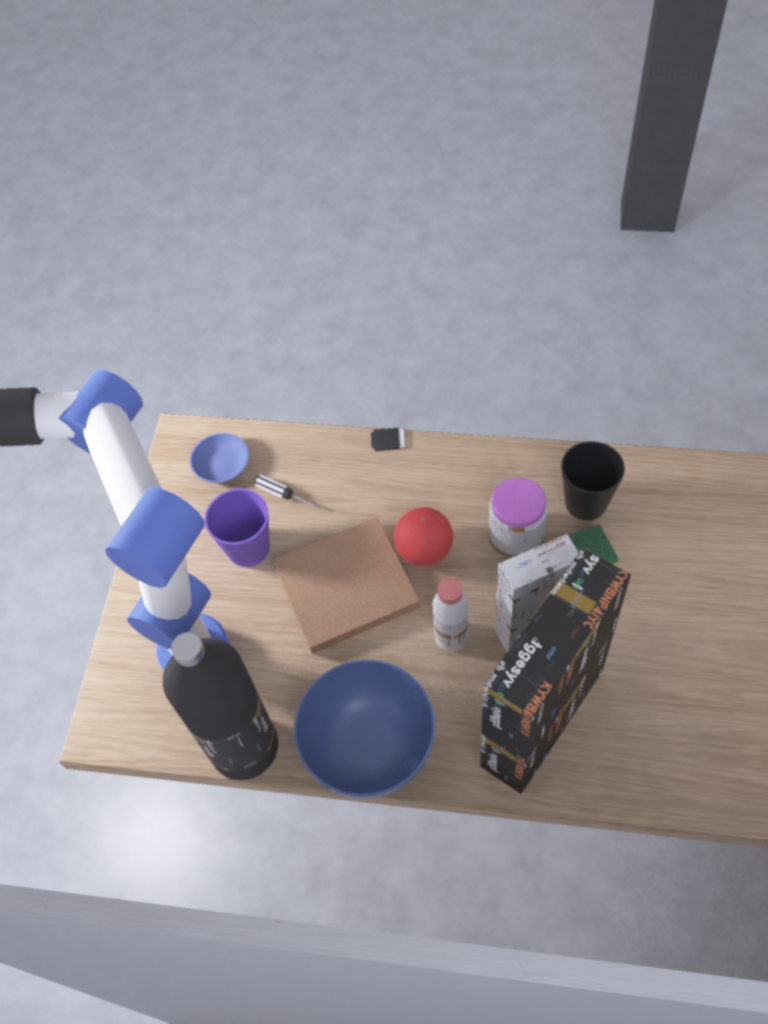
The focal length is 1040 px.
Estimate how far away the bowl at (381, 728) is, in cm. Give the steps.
Real span ≈ 16.8 cm
Opposite edges: (294, 728), (434, 728)
Apparent span = 434 - 294 = 140 px
Distance from the camera = focal length * real span / apparent span = 1040 * 16.8 / 140 = 124.8 cm
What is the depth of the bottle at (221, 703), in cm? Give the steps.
Real span ≈ 8.5 cm
Opposite edges: (183, 722), (255, 687)
Apparent span = sqrt((255 - 183)^2 + (722 - 687)^2) = 80 px
Distance from the camera = focal length * real span / apparent span = 1040 * 8.5 / 80 = 110.5 cm
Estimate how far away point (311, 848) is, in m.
2.053
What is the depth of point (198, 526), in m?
1.060
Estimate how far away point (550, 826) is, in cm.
204.3
